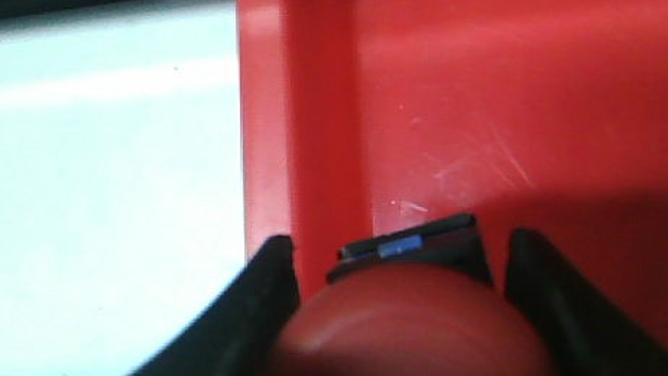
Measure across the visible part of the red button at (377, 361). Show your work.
True size ≈ 3.2 cm
Opposite edges: (271, 361), (550, 361)
Size in the image = 550 - 271 = 279 px
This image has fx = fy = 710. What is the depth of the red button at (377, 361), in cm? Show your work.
Depth = focal length * true size / size in the image = 710 * 3.2 / 279 = 8.1 cm
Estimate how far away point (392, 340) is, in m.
0.082
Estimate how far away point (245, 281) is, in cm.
9.5
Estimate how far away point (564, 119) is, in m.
0.193
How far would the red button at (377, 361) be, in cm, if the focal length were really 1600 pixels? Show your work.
Depth = focal length * true size / size in the image = 1600 * 3.2 / 279 = 18.4 cm
